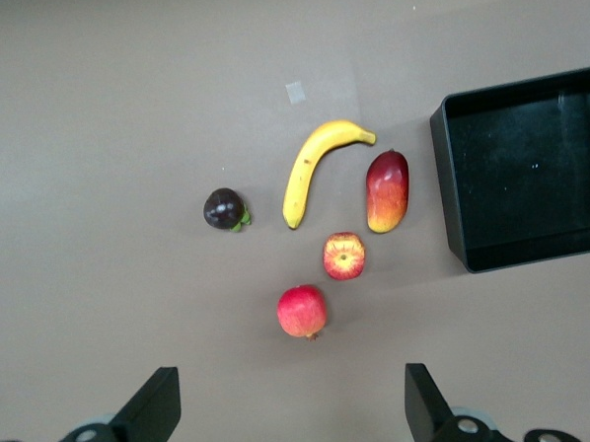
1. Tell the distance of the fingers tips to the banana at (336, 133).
444 millimetres
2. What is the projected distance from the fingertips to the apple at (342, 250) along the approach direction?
399 millimetres
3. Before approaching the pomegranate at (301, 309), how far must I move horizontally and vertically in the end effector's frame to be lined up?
left by 16 millimetres and down by 91 millimetres
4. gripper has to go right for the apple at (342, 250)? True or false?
true
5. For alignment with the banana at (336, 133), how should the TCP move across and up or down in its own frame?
right by 36 millimetres and up by 166 millimetres
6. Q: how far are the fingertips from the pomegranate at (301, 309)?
404 millimetres
